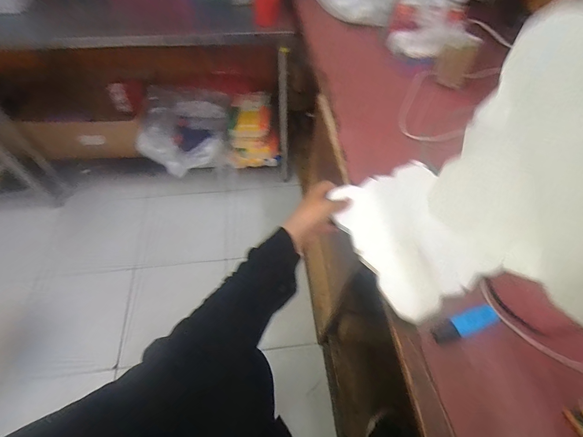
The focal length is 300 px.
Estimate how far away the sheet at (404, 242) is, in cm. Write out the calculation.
Endpoints: (345, 184), (433, 316)
True size ≈ 26.8 cm
Size in the image = √((433 - 345)² + (316 - 184)²) = 159 px
Distance = focal length × true size / size in the image = 300 × 26.8 / 159 = 50.6 cm
